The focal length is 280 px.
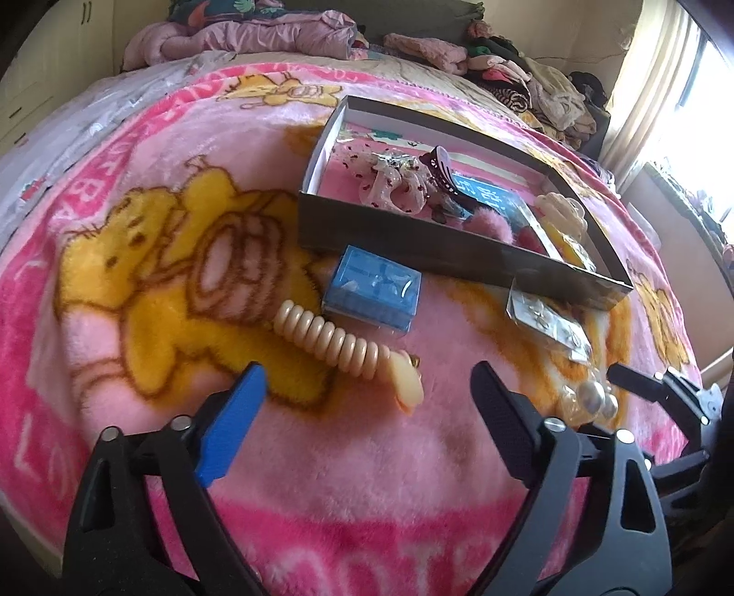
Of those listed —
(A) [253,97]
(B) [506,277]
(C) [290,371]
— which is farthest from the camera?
(A) [253,97]

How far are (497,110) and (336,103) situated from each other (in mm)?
745

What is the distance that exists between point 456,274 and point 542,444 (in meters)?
0.129

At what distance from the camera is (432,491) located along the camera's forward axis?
10.6 cm

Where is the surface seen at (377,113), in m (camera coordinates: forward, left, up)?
(0.288, -0.013, 0.214)

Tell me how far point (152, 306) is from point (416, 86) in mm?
752

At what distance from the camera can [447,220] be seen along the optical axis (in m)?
0.217

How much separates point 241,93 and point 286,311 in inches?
16.97

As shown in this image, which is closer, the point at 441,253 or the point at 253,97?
the point at 441,253

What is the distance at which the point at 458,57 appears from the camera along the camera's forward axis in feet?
3.732

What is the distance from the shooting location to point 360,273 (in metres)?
0.133

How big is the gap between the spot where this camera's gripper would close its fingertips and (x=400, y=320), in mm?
27

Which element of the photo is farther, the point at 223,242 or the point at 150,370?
the point at 223,242

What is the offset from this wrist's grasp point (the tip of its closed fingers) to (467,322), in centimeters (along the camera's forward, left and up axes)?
(3.0, -6.0, 1.7)

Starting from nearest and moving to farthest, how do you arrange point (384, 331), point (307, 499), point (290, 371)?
point (307, 499) → point (290, 371) → point (384, 331)

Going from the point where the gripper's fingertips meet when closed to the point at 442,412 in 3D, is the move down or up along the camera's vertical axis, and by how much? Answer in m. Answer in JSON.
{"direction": "down", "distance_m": 0.025}

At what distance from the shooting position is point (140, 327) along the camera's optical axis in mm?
108

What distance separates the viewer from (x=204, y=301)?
129 millimetres

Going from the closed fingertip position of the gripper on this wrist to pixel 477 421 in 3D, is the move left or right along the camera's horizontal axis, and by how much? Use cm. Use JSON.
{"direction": "right", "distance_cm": 5.8}

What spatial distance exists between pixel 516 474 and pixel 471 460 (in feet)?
0.195

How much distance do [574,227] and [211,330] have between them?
33.4 centimetres

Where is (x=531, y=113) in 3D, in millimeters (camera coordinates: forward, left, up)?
(1202, -970, 1049)

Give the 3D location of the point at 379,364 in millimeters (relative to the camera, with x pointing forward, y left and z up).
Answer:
(123, -6, -32)

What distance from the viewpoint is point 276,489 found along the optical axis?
0.093 m

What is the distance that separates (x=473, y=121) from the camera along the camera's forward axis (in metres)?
0.479

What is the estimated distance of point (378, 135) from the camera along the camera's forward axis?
0.959 feet

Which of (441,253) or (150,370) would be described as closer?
(150,370)
